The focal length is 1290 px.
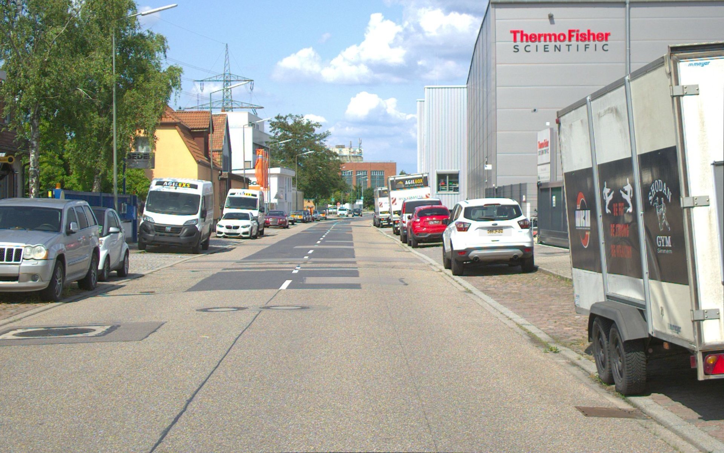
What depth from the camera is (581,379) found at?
1213cm

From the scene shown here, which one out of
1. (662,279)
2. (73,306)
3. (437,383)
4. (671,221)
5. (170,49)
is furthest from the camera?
(170,49)

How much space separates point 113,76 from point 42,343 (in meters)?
27.3

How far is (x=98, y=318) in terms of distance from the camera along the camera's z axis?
18561mm

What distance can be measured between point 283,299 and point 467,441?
12.5 meters

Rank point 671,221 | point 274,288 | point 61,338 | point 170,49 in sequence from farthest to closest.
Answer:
point 170,49 > point 274,288 > point 61,338 > point 671,221

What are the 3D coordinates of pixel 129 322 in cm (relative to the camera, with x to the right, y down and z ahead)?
(-314, 137, 1765)

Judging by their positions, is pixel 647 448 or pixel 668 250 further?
pixel 668 250

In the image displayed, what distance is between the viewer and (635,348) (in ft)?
34.5

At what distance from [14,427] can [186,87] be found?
4098 cm

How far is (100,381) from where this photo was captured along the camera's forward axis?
11.8 m

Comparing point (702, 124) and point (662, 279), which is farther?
point (662, 279)

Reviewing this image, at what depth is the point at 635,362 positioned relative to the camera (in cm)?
1058

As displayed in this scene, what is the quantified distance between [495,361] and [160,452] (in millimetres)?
5841

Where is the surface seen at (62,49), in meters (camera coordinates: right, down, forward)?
(-9.00, -5.18, 39.05)

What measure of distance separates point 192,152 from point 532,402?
64533 mm

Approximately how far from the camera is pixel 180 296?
73.5ft

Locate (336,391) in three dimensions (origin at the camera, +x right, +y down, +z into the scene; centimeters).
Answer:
(-20, 143, 1103)

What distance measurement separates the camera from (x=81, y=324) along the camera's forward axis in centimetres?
1761

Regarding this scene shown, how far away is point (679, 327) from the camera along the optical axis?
9.80m

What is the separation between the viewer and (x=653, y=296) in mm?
10586

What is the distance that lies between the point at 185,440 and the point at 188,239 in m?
34.0

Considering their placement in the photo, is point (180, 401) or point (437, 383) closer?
point (180, 401)
